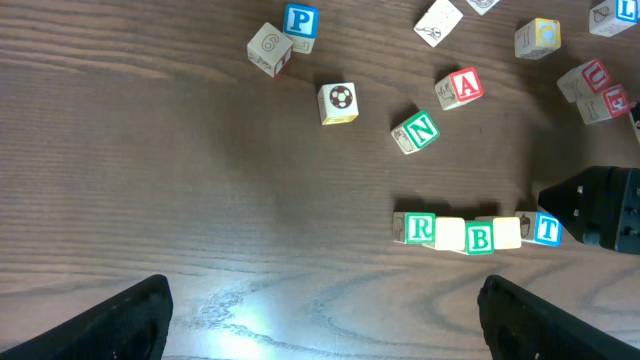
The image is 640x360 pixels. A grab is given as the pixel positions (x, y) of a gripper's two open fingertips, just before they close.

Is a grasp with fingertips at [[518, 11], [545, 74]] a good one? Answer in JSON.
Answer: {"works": true}

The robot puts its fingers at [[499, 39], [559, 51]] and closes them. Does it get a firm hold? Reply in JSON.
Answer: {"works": true}

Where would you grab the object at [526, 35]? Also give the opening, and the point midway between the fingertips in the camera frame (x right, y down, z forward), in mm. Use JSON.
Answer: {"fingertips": [[503, 33], [555, 53]], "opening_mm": 67, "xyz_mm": [232, -153, 359]}

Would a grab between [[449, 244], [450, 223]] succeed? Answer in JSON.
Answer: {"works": false, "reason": "too_narrow"}

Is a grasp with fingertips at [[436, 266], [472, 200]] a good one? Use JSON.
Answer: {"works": true}

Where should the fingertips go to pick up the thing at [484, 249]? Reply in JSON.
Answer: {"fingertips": [[449, 261], [450, 206]]}

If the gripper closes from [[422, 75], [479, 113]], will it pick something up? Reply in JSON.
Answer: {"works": true}

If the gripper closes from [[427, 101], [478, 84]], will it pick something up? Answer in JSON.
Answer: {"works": true}

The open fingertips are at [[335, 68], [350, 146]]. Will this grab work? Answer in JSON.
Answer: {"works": true}

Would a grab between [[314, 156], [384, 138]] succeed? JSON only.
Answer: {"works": false, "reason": "misses"}

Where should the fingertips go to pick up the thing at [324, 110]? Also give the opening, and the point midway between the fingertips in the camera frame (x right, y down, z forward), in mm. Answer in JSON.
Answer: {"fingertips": [[307, 109], [359, 106]], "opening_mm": 52, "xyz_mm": [12, -71, 317]}

